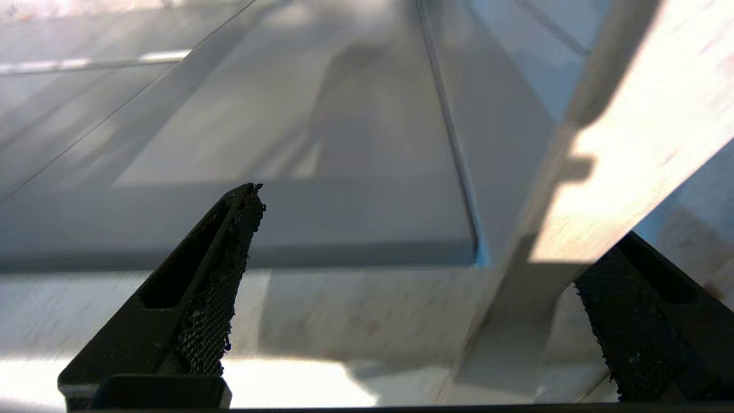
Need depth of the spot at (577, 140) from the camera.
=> 2.4 inches.
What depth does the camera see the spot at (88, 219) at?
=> 8.6 inches.
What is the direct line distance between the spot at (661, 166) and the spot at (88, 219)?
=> 10.5 inches.
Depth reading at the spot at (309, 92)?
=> 13.2 inches.
